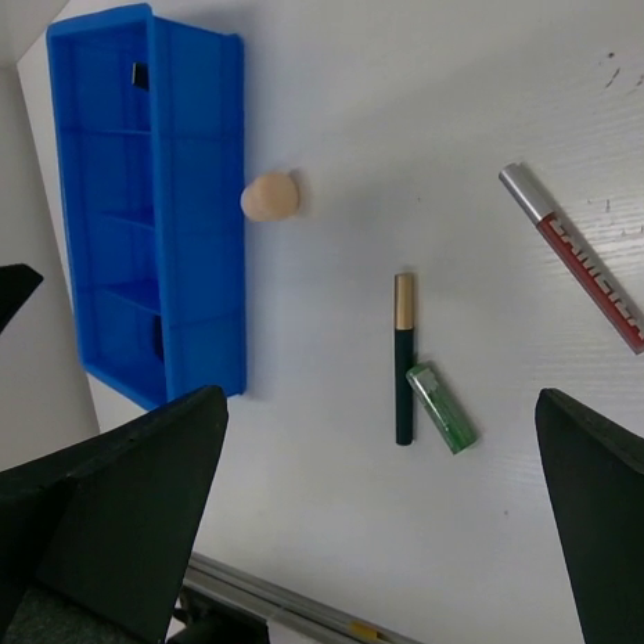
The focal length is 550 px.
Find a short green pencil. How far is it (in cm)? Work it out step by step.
Pixel: (445, 409)
Opposite edges: (416, 365), (467, 446)
Apparent span = sqrt((467 - 416)**2 + (446 - 365)**2) = 96 px
Real span ~ 6.7 cm
Depth = focal length * real span / apparent span = 550 * 6.7 / 96 = 38.4 cm
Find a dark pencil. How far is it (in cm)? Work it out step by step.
Pixel: (405, 283)
Opposite edges: (405, 273), (405, 445)
Apparent span = 445 - 273 = 172 px
Real span ~ 13.1 cm
Depth = focal length * real span / apparent span = 550 * 13.1 / 172 = 41.9 cm
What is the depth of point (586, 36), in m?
0.290
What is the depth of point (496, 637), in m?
0.408
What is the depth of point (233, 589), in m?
0.640
